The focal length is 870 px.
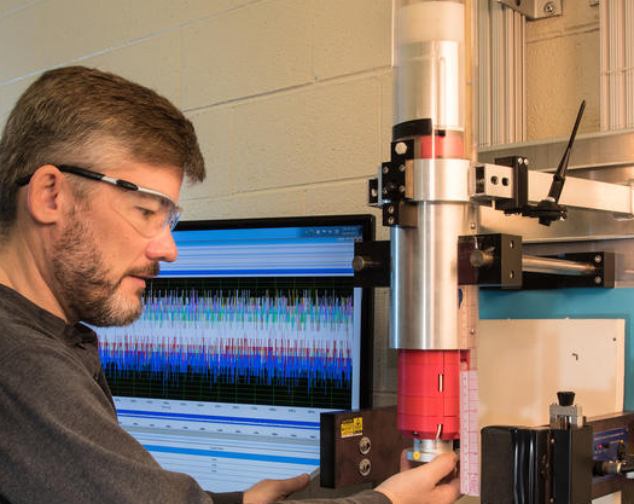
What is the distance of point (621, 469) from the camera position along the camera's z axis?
1.04 metres

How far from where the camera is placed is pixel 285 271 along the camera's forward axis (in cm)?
161

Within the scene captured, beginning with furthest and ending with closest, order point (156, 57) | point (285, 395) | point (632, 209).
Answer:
1. point (156, 57)
2. point (285, 395)
3. point (632, 209)

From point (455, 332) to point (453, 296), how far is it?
4 cm

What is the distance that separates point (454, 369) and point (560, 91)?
1.93 feet

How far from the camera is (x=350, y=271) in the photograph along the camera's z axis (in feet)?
4.95

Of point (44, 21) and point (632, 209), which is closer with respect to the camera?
point (632, 209)

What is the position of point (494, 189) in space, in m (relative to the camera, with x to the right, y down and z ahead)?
(0.22, -0.08, 1.05)

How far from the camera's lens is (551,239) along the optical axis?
52.4 inches

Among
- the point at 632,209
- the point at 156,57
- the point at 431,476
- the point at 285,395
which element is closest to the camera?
the point at 431,476

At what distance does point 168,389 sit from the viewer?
177cm

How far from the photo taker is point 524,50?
1458 mm

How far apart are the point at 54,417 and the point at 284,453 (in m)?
0.75

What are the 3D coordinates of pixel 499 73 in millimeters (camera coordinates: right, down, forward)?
(299, -291, 1425)

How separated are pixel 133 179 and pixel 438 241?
0.38 m

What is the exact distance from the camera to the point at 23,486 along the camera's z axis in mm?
885

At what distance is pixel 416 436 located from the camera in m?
1.08

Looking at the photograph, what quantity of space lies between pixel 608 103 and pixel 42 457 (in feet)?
3.09

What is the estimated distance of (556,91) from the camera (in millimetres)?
1421

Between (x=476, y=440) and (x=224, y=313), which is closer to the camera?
(x=476, y=440)

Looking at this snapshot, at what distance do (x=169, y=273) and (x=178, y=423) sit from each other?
1.00 ft

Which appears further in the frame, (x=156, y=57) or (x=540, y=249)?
(x=156, y=57)

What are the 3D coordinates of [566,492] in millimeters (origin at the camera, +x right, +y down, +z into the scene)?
(280, 269, 936)
